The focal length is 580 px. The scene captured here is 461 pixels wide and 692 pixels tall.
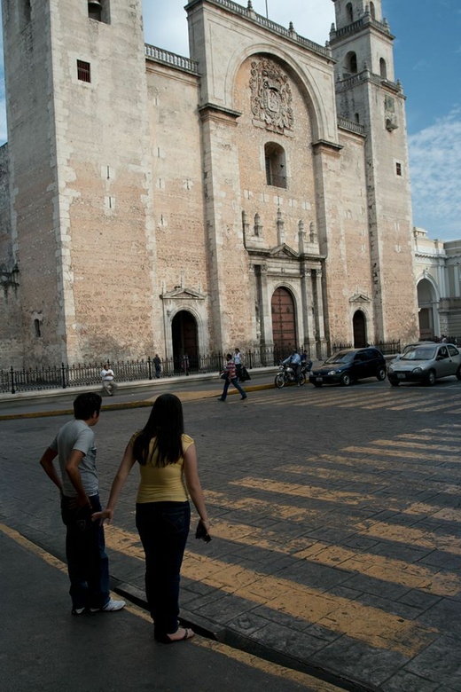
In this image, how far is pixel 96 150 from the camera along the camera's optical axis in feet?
77.8

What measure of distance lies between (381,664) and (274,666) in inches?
22.7

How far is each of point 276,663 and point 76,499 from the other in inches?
65.6

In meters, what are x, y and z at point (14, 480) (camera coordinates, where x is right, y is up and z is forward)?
(-3.05, -1.90, 8.23)

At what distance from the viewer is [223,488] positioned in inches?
277

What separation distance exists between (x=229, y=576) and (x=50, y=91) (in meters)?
22.5

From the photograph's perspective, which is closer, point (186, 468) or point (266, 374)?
point (186, 468)

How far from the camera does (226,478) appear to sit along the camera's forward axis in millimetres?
7508

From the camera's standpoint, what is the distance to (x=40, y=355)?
23.9 meters

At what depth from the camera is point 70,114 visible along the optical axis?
2284 cm

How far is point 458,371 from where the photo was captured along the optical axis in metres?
19.9

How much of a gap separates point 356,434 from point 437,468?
2764 millimetres

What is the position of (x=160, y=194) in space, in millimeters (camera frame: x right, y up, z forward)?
(-3206, 6962, 26812)

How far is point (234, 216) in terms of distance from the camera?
2911 cm

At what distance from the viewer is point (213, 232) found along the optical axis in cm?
2816

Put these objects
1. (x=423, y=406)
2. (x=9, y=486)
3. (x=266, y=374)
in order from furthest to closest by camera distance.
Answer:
(x=266, y=374), (x=423, y=406), (x=9, y=486)

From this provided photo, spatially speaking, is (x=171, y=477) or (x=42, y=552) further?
(x=42, y=552)

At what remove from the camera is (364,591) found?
402 cm

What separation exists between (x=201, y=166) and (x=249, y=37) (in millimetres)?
7903

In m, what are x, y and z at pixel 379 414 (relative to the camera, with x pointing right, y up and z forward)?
(3.18, -1.46, 12.38)

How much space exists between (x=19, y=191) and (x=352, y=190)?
21.6m

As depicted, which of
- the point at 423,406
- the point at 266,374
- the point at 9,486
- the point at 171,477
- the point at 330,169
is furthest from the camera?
the point at 330,169

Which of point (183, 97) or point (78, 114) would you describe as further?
point (183, 97)
